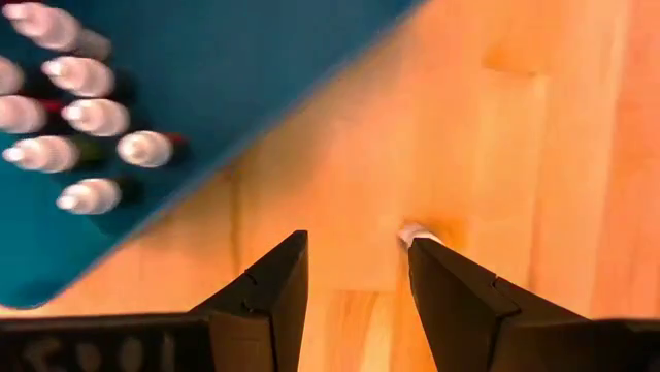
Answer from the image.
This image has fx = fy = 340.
[request] Point (386, 64) is how far from the camera?
A. 80.2 cm
B. 9.8 cm
C. 39.8 cm
D. 19.8 cm
[reply] D
[request] Point (524, 258) — depth?
A. 21.6 cm
B. 35.8 cm
[reply] A
[request] Checking: how far is point (348, 80) from my camera right now?
A. 19.7 cm
B. 6.1 cm
C. 35.6 cm
D. 11.0 cm
[reply] A
[request] depth of point (319, 195)
A. 20.3 cm
B. 39.5 cm
[reply] A
[request] Please report the distance between the lens and point (450, 242).
A. 40.9 cm
B. 21.1 cm
[reply] B
[request] Estimate the distance that separates point (348, 80) and point (546, 157).
A. 26.5 cm
B. 13.4 cm
[reply] B
[request] What distance is point (546, 157) from the camera at?
A. 45.9 cm
B. 21.0 cm
[reply] B
